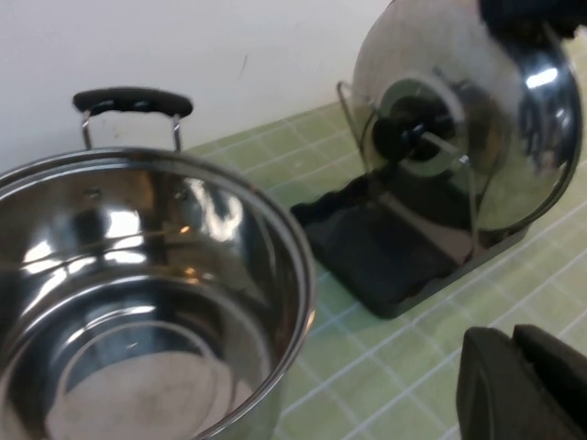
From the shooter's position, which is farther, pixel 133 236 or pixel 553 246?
pixel 553 246

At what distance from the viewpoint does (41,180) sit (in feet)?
1.273

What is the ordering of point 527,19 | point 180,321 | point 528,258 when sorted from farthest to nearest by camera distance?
point 528,258
point 180,321
point 527,19

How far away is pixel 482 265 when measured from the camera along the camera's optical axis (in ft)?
1.769

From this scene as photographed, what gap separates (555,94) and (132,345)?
0.365 m

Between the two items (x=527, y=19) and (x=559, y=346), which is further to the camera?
(x=527, y=19)

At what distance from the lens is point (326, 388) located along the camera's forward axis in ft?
1.410

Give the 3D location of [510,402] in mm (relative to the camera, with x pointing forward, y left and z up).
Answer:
(81, -32, -26)

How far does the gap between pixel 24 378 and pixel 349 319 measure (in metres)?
0.257

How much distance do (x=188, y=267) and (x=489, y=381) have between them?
1.278 ft

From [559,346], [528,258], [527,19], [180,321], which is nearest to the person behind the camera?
[559,346]

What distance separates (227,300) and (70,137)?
221 mm

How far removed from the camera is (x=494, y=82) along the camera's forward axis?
40.7 centimetres

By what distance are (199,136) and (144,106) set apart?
0.671ft

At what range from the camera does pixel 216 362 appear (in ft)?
1.421

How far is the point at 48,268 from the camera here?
42.4 cm

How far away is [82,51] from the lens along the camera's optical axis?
1.561 feet

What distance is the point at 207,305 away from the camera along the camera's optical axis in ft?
1.513

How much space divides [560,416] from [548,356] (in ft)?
0.067

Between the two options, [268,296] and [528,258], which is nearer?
[268,296]

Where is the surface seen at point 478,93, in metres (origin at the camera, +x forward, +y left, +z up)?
(0.418, -0.141, 0.100)

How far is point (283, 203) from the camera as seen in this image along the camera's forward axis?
58.6 cm

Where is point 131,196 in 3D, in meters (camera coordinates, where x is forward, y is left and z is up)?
(0.422, 0.120, 0.023)
